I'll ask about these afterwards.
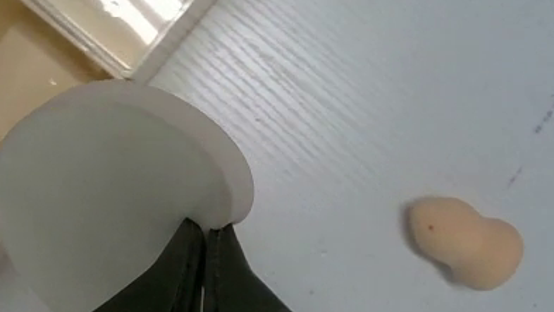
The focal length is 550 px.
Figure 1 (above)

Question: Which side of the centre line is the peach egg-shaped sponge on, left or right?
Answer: right

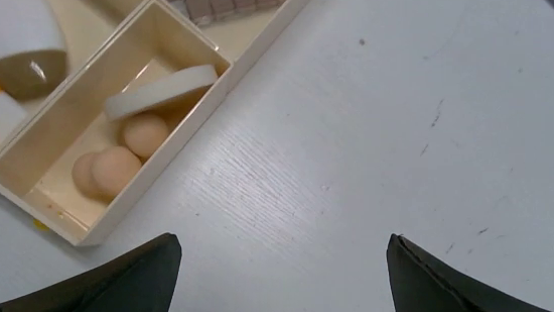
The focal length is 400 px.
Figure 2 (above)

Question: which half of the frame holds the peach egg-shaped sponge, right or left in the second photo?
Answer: left

